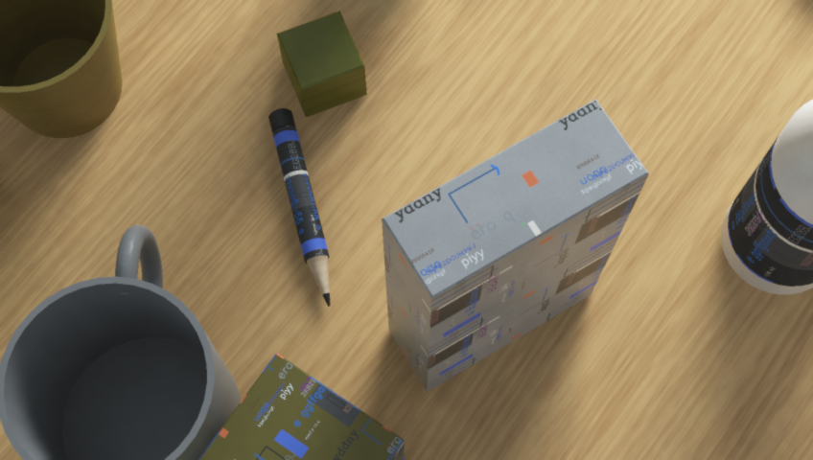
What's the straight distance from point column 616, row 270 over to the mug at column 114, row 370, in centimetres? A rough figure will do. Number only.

26

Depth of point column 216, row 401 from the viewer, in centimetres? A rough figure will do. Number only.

53

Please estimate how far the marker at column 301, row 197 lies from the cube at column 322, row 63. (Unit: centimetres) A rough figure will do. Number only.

7

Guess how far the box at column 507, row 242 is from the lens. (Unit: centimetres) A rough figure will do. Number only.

47

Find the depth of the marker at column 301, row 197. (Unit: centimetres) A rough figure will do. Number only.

64

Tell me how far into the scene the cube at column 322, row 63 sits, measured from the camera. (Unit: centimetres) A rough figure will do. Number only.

64

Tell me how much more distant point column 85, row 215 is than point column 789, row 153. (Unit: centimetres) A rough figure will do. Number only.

12

